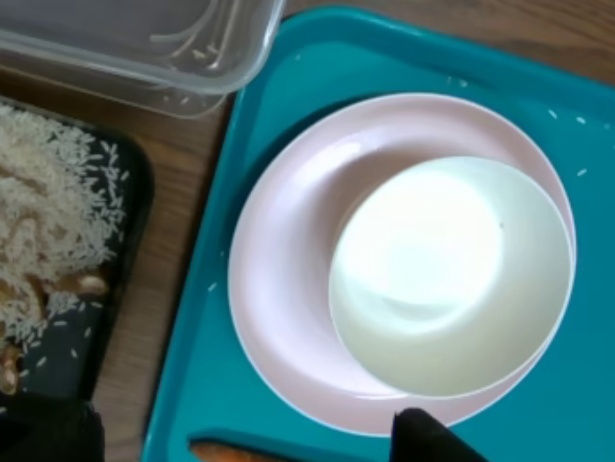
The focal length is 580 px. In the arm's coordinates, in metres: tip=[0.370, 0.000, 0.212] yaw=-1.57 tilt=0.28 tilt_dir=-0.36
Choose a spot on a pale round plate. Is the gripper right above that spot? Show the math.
Pale round plate: at (395, 130)
Spot straight below the gripper: (206, 216)
Gap right in the image ≈ 0.096 m
Gap up in the image ≈ 0.045 m
Image right, in the arm's axes = (cos(yaw), sin(yaw)) = (cos(-1.57), sin(-1.57)) = (0.001, -1.000)
Image up, in the arm's axes = (-sin(yaw), cos(yaw)) = (1.000, 0.001)
Move = gap right * image right + gap up * image up = 0.096 * (0.001, -1.000) + 0.045 * (1.000, 0.001) = (0.045, -0.096) m
New position = tip + move = (0.370, 0.000) + (0.045, -0.096) = (0.415, -0.096) m
Length of the move = sqrt(0.045^2 + (-0.096)^2) = 0.106 m
Lined up (within 0.02 m)? 0.106 >= 0.02, so no
